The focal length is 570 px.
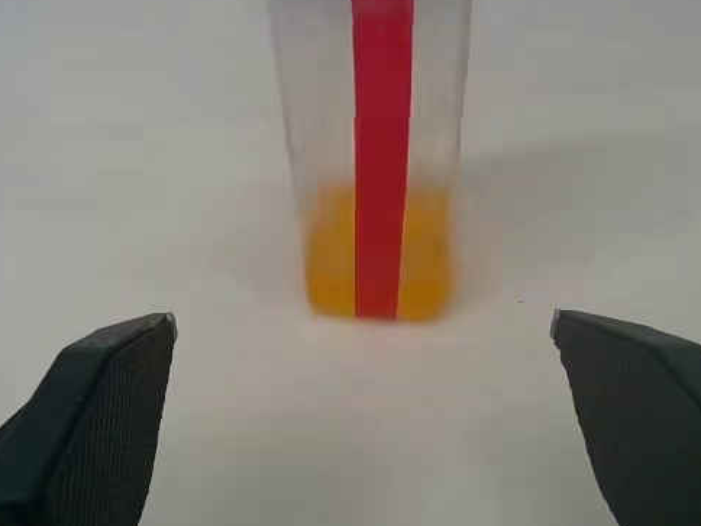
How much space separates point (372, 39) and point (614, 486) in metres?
0.10

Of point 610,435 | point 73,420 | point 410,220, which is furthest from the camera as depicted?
point 410,220

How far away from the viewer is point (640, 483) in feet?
0.26

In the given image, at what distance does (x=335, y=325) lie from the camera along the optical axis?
16.0 cm

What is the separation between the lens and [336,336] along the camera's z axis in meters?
0.16

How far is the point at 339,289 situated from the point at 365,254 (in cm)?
1.4

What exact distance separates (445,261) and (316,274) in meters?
0.04

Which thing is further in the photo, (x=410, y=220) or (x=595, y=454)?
(x=410, y=220)

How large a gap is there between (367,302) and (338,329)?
0.01m

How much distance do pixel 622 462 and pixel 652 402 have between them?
1.3cm

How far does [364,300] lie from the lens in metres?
0.17

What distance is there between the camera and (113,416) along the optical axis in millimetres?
71

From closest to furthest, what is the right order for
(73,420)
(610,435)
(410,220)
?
1. (73,420)
2. (610,435)
3. (410,220)

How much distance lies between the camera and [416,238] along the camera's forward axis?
15.9cm

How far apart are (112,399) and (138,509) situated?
0.058ft

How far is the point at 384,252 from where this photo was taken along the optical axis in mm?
159

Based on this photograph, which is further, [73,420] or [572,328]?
[572,328]

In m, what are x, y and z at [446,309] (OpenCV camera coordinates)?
(0.027, 0.013, 0.162)

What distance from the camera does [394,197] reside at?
152 millimetres

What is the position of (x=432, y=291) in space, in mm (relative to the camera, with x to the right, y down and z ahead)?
(24, 9, 166)

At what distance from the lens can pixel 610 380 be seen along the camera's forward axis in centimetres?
8.7

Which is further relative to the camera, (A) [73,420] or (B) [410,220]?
(B) [410,220]

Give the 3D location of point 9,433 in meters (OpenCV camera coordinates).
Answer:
(-0.038, 0.019, 0.061)
